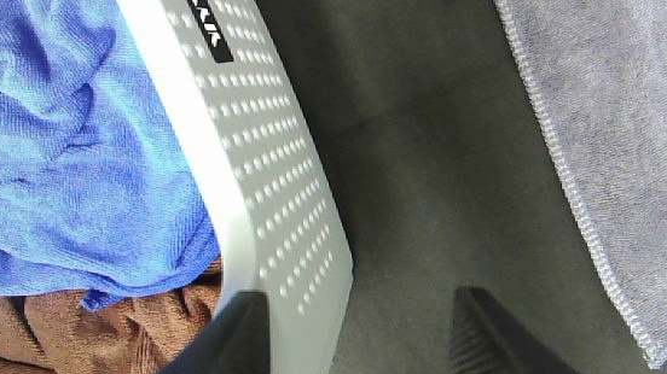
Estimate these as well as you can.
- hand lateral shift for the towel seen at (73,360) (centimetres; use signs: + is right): -12.6
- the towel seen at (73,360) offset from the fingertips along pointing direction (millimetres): 125
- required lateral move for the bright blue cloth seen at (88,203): left
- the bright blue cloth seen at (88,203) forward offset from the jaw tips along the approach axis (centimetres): 15.0
